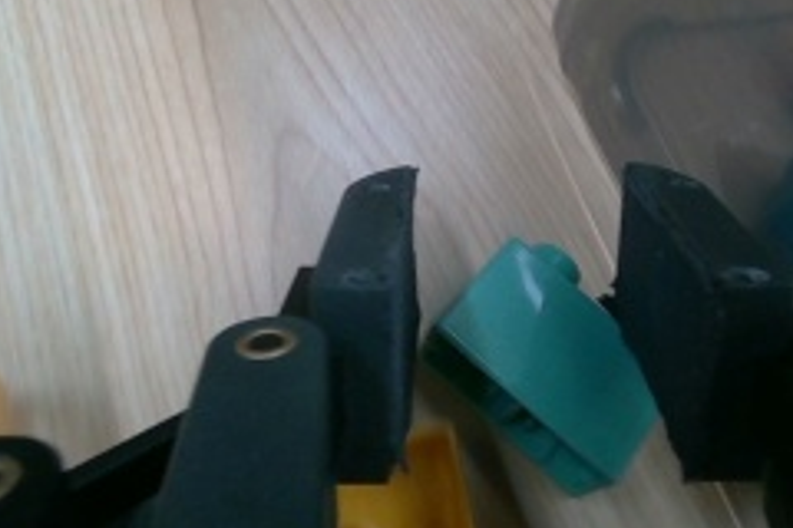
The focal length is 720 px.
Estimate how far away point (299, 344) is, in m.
0.065
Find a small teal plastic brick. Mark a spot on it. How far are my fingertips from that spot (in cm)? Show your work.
Where the fingertips would meet: at (517, 226), depth ≈ 11.2 cm
Small teal plastic brick: at (527, 351), depth ≈ 8.8 cm
Forward = object depth - fingertip depth = 8.8 - 11.2 = -2.4 cm
Right of the fingertips ≈ -0.1 cm
Down from the fingertips ≈ 1.4 cm
Total distance = sqrt(forward^2 + right^2 + down^2) = sqrt((-2.4)^2 + (-0.1)^2 + 1.4^2) = 2.8 cm
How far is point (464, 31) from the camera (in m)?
0.144
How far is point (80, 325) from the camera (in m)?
0.101
